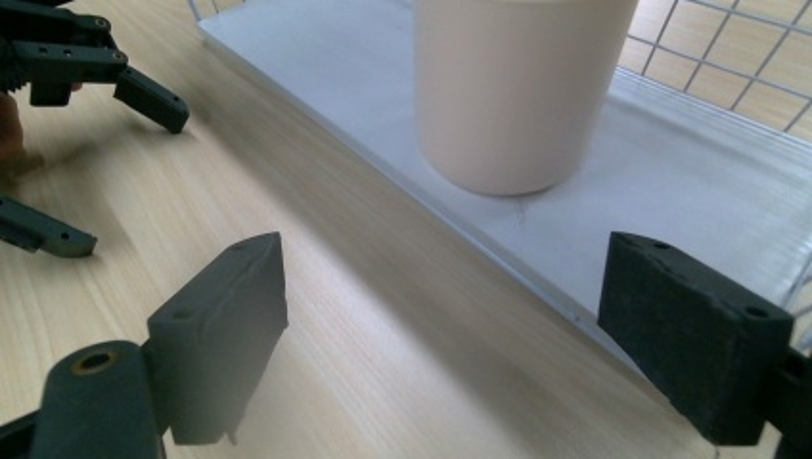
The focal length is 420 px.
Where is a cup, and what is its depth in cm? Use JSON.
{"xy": [516, 87], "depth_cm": 15.0}
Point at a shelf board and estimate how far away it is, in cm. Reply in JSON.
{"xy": [671, 161], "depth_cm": 20.3}
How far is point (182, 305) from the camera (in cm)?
6.8
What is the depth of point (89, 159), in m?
0.253
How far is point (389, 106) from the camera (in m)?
0.243
